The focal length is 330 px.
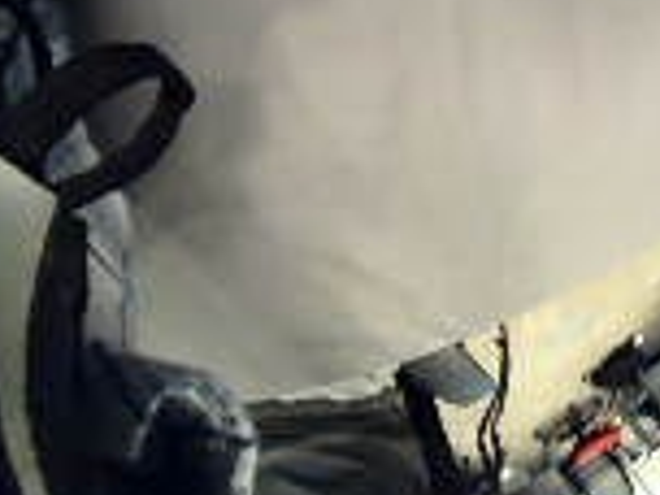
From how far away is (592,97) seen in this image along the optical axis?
170mm

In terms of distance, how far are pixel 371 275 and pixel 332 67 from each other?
14.7cm

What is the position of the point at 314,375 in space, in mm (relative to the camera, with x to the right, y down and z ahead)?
(-19, 117, 320)

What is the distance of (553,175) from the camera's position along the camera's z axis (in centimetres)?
20.7

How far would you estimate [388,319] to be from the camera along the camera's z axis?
11.06 inches

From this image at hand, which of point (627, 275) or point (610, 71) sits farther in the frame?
point (627, 275)

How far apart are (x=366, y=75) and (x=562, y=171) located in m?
0.16

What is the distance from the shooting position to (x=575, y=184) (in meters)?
0.21

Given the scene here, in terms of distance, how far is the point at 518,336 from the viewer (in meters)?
1.46

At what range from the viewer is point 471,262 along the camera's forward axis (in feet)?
0.82

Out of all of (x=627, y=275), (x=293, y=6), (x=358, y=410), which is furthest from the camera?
(x=627, y=275)

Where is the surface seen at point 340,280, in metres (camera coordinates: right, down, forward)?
(0.007, 0.024, 0.255)

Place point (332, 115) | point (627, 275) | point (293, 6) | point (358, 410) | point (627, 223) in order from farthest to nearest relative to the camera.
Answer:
point (627, 275), point (358, 410), point (627, 223), point (332, 115), point (293, 6)

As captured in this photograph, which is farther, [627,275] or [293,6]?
[627,275]

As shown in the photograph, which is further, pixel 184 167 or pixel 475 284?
pixel 475 284

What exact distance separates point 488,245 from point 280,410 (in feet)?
1.62

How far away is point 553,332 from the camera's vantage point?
1485 mm

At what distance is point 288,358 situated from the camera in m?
0.30

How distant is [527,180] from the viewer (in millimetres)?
209

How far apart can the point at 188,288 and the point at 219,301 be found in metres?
0.02

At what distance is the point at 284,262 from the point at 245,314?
60 mm

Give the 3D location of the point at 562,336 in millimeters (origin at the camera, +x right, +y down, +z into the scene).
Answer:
(1171, 553, 1520)

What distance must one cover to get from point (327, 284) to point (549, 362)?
1.93 m
